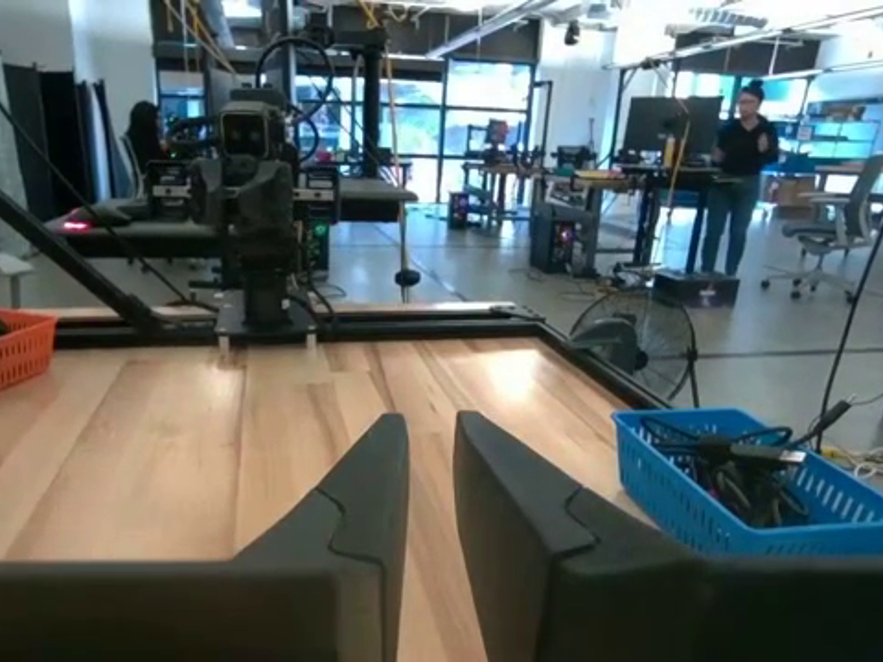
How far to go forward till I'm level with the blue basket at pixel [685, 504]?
Estimated 21.7 cm.
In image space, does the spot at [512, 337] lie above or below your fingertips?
The spot at [512, 337] appears above the fingertips in the photo.
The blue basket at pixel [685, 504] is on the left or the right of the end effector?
Right for the blue basket at pixel [685, 504].
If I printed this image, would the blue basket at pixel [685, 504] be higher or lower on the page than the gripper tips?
In the image, the blue basket at pixel [685, 504] appears lower than the gripper tips.
